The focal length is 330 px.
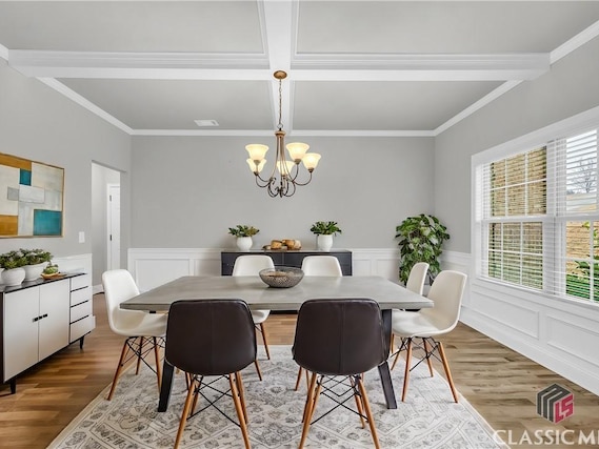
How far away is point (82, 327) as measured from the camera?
10.4 feet

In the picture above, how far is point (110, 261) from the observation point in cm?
585

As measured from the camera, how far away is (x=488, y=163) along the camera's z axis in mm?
3869

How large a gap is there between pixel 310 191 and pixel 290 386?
10.3 ft

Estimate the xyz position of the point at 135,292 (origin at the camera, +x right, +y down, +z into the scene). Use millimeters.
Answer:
(-1325, 551, 2620)

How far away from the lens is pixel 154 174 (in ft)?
16.5

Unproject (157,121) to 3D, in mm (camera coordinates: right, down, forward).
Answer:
(-1994, -1444, 4567)

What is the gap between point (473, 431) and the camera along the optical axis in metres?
1.98

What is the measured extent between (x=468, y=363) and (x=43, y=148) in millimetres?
4439

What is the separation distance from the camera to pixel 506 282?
3.56m

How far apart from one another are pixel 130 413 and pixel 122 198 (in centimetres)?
363

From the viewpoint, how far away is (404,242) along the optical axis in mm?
4958

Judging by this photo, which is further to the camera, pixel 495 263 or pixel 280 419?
pixel 495 263

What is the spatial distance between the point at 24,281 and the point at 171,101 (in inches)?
93.0

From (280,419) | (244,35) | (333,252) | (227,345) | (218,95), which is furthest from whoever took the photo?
(333,252)

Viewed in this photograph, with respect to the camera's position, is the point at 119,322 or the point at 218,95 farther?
the point at 218,95

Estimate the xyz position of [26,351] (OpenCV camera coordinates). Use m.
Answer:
(-2.07, 0.97, 2.43)

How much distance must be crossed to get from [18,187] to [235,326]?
2537mm

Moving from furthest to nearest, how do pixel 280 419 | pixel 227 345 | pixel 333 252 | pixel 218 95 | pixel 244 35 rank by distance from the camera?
pixel 333 252 → pixel 218 95 → pixel 244 35 → pixel 280 419 → pixel 227 345

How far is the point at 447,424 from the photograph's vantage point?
2054mm

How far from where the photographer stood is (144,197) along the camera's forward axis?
502cm

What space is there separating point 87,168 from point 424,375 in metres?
4.18

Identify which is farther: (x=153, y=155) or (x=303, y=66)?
(x=153, y=155)
